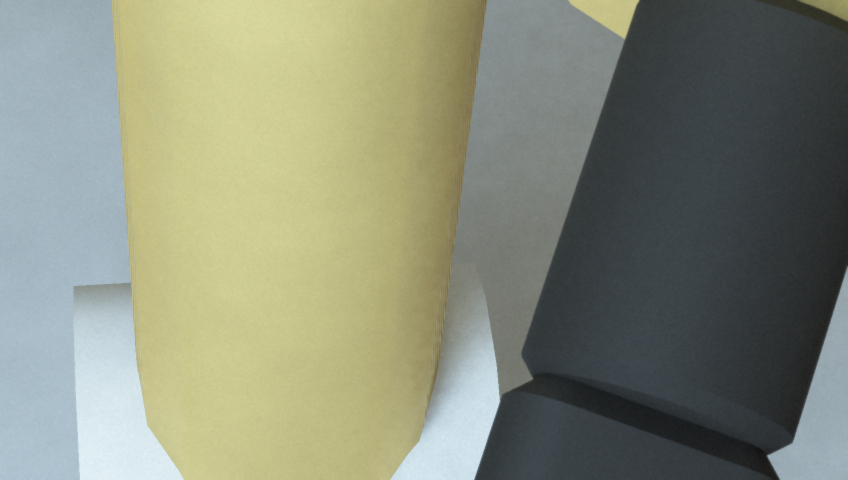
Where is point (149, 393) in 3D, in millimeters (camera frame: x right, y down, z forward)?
(-72, 40, 704)

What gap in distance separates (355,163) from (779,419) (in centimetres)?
16.9

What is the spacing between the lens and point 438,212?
2.036 feet

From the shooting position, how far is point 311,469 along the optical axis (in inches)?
27.36

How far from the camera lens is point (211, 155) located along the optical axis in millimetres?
574

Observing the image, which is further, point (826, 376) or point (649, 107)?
point (826, 376)

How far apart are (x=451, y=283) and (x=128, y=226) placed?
128 mm

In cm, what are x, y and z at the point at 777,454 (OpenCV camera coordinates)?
(12.3, 7.5, 93.8)

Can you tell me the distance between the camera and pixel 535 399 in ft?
1.401

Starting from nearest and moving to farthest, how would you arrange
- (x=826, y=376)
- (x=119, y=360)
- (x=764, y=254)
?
1. (x=764, y=254)
2. (x=119, y=360)
3. (x=826, y=376)

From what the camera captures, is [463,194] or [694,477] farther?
[463,194]

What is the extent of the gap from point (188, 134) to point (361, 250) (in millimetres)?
56

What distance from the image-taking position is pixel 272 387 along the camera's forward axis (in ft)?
2.153

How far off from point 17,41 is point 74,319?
33.1 cm

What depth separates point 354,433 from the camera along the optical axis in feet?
2.253

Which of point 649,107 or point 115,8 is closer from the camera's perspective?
point 649,107

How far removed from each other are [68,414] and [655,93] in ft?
1.757

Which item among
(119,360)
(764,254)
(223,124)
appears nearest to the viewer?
(764,254)

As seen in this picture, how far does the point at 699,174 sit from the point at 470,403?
12.39 inches

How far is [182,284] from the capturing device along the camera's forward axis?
24.75 inches

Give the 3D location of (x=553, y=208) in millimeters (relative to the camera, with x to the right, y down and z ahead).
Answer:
(48, -12, 1007)

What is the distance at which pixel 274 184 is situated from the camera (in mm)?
576

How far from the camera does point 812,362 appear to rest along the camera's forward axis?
1.421 feet
